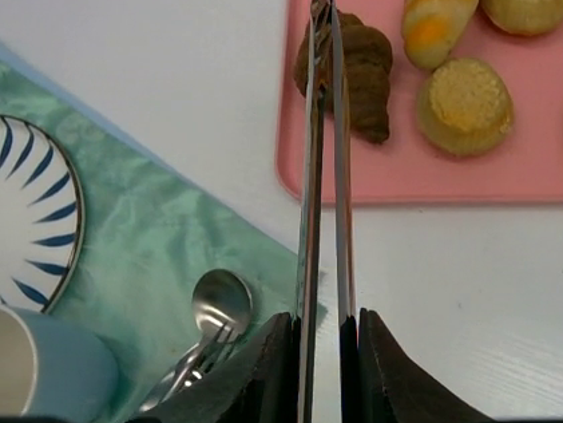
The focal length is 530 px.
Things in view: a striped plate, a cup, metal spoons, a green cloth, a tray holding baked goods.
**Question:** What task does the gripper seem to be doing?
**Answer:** picking up or placing bread

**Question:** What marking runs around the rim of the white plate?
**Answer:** dark blue slanted stripes

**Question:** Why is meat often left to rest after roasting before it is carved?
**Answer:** Resting helps the meat keep more of its juices when it is cut.

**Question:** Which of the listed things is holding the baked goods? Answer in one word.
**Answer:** Tray

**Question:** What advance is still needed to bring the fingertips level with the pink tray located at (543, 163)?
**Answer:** 20.0 centimetres.

